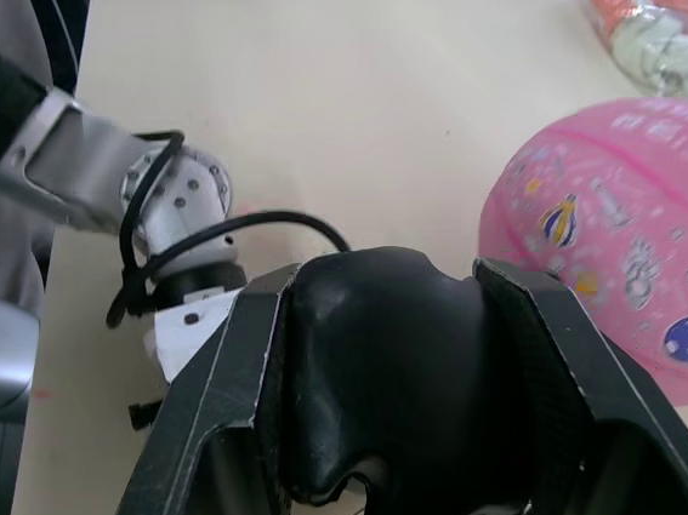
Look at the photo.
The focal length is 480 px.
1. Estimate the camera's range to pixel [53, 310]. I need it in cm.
29.5
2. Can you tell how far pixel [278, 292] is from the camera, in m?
0.080
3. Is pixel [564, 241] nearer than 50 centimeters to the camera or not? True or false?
true
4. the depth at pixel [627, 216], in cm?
21.8
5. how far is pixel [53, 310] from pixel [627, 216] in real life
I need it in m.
0.329
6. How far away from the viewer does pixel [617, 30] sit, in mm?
566
